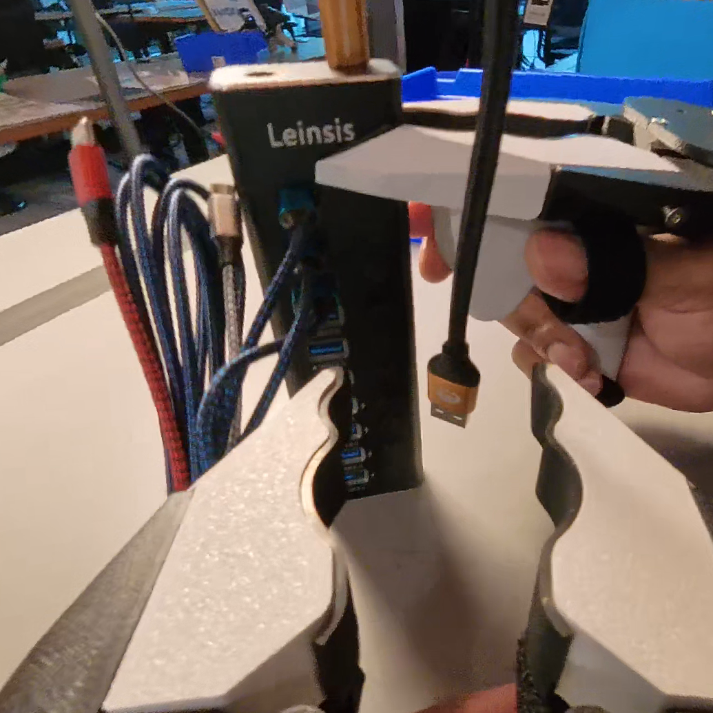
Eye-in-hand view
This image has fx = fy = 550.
Does pixel column 228, row 51 lie farther from the camera than pixel column 584, row 213? Answer: yep
Tell me the distance between pixel column 228, row 51 and pixel column 584, row 213. (in cm) Answer: Somewhere around 258.3 cm.
I need to know which is nearer the camera, pixel column 445, row 468 or pixel column 29, row 342. Answer: Pixel column 445, row 468 is closer.
Say the depth of pixel column 152, row 601. (in cm) Answer: About 7.6 cm.
